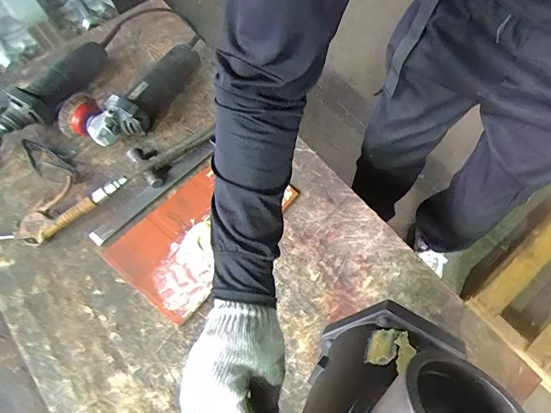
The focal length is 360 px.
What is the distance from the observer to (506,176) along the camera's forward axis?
0.59m

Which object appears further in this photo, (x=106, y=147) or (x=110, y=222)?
(x=106, y=147)

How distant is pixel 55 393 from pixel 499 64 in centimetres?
81.8

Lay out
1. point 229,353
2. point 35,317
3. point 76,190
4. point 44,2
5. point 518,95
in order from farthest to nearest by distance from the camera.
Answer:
point 44,2, point 76,190, point 35,317, point 518,95, point 229,353

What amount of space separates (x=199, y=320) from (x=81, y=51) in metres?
0.60

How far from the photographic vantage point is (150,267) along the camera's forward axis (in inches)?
23.68

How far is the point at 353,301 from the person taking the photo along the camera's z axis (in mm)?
575

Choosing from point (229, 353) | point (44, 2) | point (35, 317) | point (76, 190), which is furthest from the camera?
point (44, 2)

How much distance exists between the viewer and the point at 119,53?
0.79 metres

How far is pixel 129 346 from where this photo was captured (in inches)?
22.35

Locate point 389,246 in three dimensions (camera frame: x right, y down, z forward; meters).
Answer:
(0.197, 0.068, 0.612)

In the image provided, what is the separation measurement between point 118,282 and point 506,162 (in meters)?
0.67

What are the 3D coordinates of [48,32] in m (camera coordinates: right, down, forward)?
(-0.641, -0.494, 1.070)

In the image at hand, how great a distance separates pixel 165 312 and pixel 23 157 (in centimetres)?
42.6

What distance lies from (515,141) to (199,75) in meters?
0.61

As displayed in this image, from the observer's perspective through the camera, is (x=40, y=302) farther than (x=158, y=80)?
No

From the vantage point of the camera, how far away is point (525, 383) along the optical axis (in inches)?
20.32

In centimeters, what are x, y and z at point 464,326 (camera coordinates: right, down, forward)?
(29.7, 18.8, 55.4)

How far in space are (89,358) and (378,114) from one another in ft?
2.19

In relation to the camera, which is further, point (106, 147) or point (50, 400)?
point (106, 147)

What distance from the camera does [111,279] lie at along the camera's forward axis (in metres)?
0.61

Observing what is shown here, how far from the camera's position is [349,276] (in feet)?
1.95

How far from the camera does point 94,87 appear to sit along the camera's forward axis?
75.5 cm
